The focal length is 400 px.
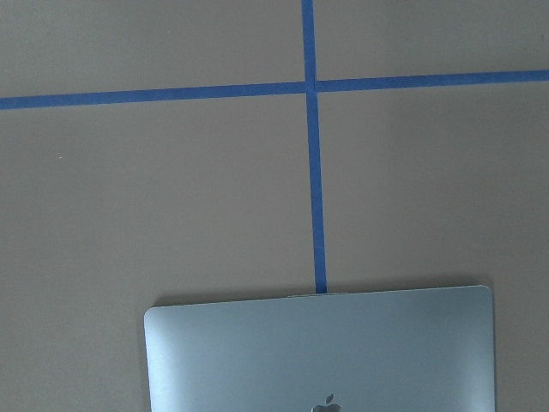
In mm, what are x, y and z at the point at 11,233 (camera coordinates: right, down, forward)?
(-233, 23, 352)

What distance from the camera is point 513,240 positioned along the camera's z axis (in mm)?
358

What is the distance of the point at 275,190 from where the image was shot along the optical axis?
1.158 ft

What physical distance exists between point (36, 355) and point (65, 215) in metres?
0.130

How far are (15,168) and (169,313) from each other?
0.610 feet

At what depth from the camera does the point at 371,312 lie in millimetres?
350

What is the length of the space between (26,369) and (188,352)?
0.151 metres

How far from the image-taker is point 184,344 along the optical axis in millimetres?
349

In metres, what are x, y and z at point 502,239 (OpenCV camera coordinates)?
(0.205, 0.029, 0.358)

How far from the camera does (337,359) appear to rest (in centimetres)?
35.2

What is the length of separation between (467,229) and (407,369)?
0.445 feet

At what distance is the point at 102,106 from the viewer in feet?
1.136

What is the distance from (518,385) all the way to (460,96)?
0.270 meters

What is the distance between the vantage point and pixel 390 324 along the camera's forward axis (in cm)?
35.1

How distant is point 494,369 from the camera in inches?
14.02

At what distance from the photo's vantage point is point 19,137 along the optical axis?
0.347m

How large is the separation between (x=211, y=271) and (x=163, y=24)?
219 mm

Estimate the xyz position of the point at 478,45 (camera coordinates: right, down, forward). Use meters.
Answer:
(0.178, -0.142, 0.346)
